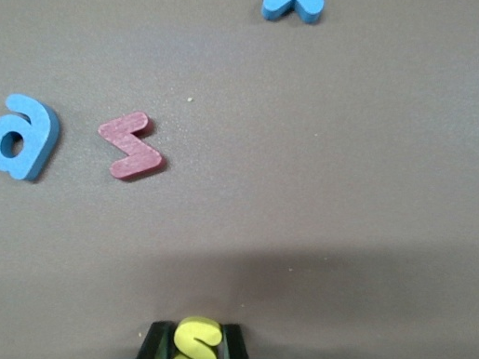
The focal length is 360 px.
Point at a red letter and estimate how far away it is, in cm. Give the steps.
Pixel: (133, 146)
Edges: (120, 117), (140, 174)
Size in the image = √((140 − 120)² + (174 − 117)²) = 60 px
Actual size ≈ 2.6 cm
Depth = focal length × actual size / size in the image = 360 × 2.6 / 60 = 15.6 cm
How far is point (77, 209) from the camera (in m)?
0.160
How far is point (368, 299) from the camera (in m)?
0.156
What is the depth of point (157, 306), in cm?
16.0
